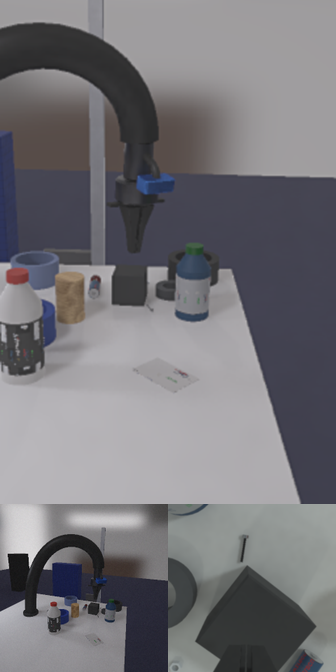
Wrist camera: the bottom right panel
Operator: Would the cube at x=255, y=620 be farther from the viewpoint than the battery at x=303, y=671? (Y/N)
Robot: N
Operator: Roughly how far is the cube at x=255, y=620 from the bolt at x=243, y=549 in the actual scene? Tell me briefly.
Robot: Estimated: 7.2 centimetres.
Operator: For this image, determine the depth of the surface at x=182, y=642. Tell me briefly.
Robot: Looks like 23.1 centimetres.
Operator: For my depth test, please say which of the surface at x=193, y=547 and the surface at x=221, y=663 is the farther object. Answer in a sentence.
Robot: The surface at x=193, y=547 is farther.
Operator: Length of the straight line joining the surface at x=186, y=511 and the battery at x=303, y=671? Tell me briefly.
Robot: Looks like 16.5 centimetres.
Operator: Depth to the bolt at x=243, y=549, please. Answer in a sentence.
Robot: I'd say 21.2 centimetres.
